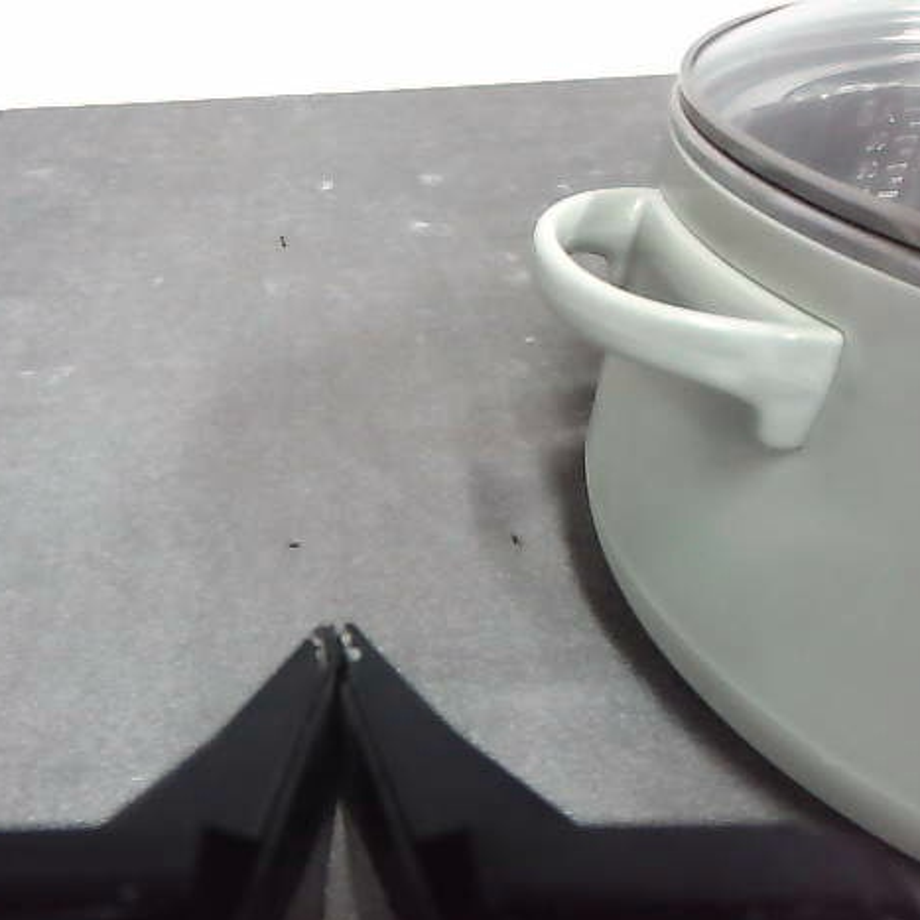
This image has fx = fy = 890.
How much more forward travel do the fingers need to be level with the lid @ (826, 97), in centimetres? Around 17.0 cm forward.
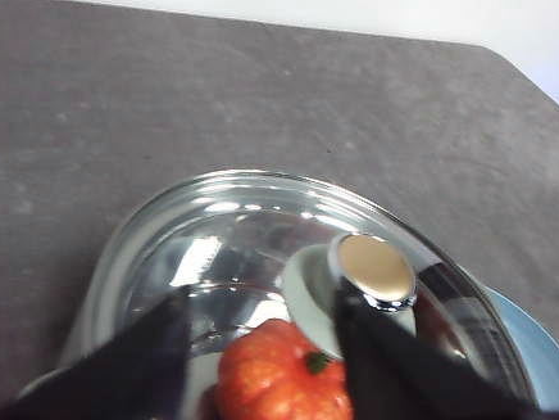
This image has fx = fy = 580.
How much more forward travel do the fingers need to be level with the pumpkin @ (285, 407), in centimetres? Around 12.7 cm forward.
